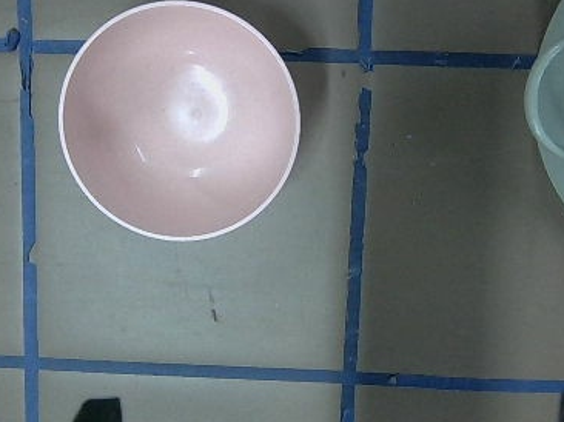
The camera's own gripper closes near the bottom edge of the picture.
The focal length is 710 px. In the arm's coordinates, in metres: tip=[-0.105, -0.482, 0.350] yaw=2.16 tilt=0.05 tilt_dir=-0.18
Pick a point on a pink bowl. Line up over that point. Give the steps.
Pink bowl: pixel (177, 97)
Spot straight below the gripper: (316, 167)
Error right in the image ≈ -0.096 m
Error up in the image ≈ 0.051 m
Image right, in the arm's axes = (cos(yaw), sin(yaw)) = (cos(2.16), sin(2.16)) = (-0.556, 0.831)
Image up, in the arm's axes = (-sin(yaw), cos(yaw)) = (-0.831, -0.556)
Move = error right × image right + error up × image up = -0.096 × (-0.556, 0.831) + 0.051 × (-0.831, -0.556) = (0.011, -0.108) m
Goal = tip + move = (-0.105, -0.482) + (0.011, -0.108) = (-0.094, -0.590) m
Distance to move = √(0.011² + (-0.108)²) = 0.109 m
Already lined up (within 0.02 m)? 0.109 ≥ 0.02, so no
